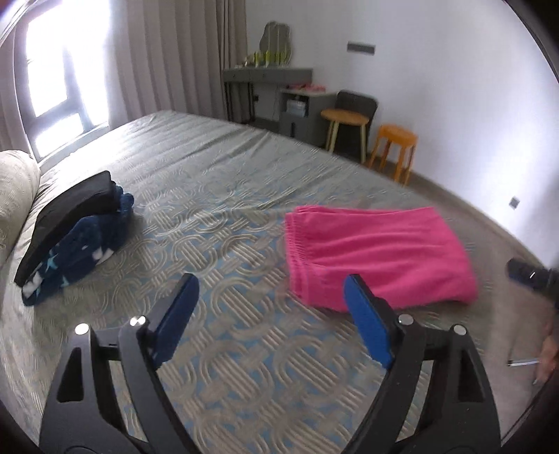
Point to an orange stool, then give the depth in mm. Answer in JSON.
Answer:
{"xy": [397, 140], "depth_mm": 1176}

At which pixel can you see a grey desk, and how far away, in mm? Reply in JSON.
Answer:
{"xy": [269, 80], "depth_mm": 1609}

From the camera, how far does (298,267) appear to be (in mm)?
252

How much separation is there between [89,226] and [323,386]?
1.302 ft

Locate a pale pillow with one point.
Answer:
(14,189)

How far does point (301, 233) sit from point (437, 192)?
1.724 metres

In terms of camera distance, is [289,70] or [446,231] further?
[289,70]

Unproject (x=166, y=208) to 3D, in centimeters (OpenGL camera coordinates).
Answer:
(-20.7, 2.8, -40.0)

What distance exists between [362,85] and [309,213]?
5.353ft

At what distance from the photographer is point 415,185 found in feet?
4.741

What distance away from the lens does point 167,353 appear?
70mm

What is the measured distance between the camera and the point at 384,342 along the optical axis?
64mm

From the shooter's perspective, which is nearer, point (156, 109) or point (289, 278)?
point (289, 278)

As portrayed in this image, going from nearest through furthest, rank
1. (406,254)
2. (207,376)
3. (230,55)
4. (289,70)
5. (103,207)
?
(207,376)
(406,254)
(103,207)
(289,70)
(230,55)

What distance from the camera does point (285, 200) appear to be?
1.306 ft

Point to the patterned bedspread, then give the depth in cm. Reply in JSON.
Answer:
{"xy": [217, 217], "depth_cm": 37.7}

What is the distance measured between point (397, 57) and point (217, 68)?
5.598 ft

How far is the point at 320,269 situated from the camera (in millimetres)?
241

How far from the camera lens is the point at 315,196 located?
403mm

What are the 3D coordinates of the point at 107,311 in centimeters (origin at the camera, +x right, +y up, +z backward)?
(-23.6, -12.9, -22.7)

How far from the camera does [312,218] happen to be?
1.010 feet

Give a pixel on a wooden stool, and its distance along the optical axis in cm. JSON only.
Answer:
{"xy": [344, 119], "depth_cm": 142.4}
